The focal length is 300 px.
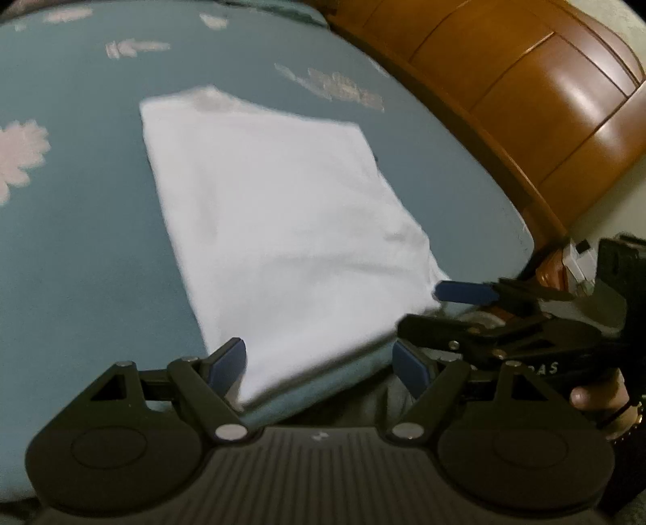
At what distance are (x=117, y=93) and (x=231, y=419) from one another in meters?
0.358

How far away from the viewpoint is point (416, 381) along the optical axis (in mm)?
121

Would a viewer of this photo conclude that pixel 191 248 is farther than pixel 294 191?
No

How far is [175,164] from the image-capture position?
0.214 m

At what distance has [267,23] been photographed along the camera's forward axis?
2.035 ft

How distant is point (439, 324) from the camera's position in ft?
0.513

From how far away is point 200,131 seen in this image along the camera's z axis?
249mm

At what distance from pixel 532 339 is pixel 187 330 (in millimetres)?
193

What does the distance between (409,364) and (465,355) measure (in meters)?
0.034

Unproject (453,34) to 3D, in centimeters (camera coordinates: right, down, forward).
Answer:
(39.3, -68.9, 59.2)

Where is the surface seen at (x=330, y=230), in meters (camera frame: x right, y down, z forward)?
(0.011, -0.035, 0.247)

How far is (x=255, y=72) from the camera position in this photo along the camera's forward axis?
38.9 centimetres

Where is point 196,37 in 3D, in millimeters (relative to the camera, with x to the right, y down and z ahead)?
(-224, -437, 395)

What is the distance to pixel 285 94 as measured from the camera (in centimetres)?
37.8

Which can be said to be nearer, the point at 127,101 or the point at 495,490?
the point at 495,490

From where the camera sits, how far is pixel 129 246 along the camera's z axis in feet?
0.546

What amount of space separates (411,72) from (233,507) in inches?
37.62

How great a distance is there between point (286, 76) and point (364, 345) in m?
0.450

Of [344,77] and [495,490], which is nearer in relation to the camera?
[495,490]

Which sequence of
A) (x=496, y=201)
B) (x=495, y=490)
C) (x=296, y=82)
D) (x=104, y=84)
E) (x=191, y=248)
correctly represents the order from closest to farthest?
1. (x=495, y=490)
2. (x=191, y=248)
3. (x=104, y=84)
4. (x=296, y=82)
5. (x=496, y=201)

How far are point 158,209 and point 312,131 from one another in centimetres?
21.4

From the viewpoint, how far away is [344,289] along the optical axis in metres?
0.219

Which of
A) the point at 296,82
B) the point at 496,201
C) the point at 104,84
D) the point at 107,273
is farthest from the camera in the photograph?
the point at 496,201
